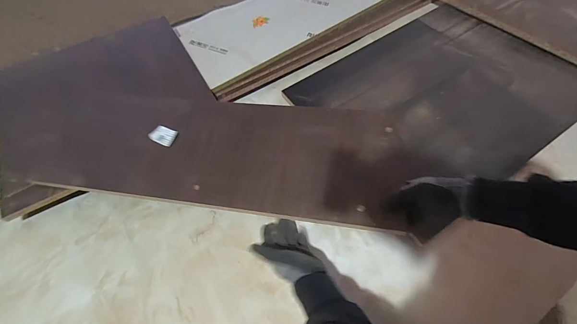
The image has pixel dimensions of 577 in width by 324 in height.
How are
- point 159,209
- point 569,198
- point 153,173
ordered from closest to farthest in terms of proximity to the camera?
point 569,198
point 153,173
point 159,209

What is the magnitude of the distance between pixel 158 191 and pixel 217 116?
20.5 cm

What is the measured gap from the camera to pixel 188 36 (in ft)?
3.149

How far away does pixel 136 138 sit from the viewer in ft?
2.220

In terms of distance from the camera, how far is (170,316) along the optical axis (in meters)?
0.599

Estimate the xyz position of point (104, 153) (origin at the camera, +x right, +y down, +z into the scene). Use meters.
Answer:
(-0.406, -0.020, 0.653)

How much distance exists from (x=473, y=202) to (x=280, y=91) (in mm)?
588

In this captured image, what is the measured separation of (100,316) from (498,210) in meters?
0.751

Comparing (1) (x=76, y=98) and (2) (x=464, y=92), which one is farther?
(2) (x=464, y=92)

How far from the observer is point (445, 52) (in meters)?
0.929

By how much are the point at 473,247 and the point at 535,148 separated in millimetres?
312

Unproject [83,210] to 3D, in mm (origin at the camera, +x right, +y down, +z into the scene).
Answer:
(-480, 113, 692)

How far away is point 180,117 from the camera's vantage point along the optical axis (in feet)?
2.254

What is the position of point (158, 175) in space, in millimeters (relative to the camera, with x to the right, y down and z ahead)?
(-270, 28, 611)

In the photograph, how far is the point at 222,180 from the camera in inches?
23.22

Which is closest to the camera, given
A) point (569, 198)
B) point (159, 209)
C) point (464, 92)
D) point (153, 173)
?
point (569, 198)

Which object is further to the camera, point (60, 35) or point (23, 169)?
point (60, 35)

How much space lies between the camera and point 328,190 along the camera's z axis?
0.541 metres

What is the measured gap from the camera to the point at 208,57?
2.943 ft

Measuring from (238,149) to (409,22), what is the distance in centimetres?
82.0

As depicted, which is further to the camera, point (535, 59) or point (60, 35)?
point (60, 35)

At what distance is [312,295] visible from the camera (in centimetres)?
47.3

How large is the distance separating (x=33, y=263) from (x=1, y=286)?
63 mm
